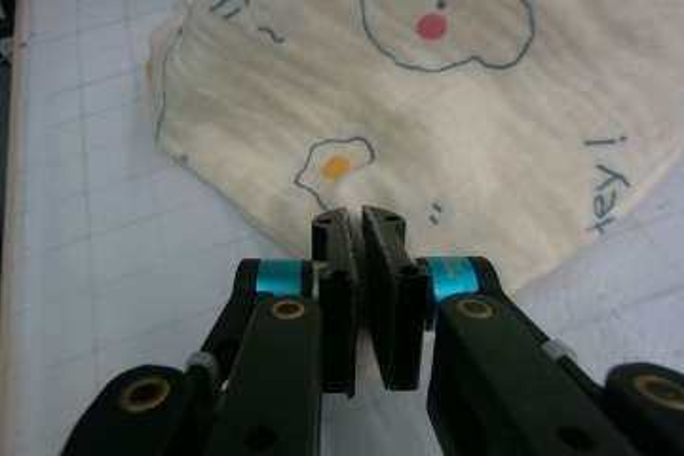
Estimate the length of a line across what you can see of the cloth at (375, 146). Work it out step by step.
True size ≈ 18.1 cm
Opposite edges: (162, 146), (683, 146)
Apparent size = 683 - 162 = 521 px
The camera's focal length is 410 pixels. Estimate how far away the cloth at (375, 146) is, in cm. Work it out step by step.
Distance from the camera = focal length · true size / apparent size = 410 · 18.1 / 521 = 14.2 cm
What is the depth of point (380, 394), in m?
0.108
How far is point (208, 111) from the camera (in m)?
0.143
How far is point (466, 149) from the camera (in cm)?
13.6
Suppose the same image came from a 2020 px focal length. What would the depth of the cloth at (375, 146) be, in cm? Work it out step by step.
Distance from the camera = focal length · true size / apparent size = 2020 · 18.1 / 521 = 70.2 cm
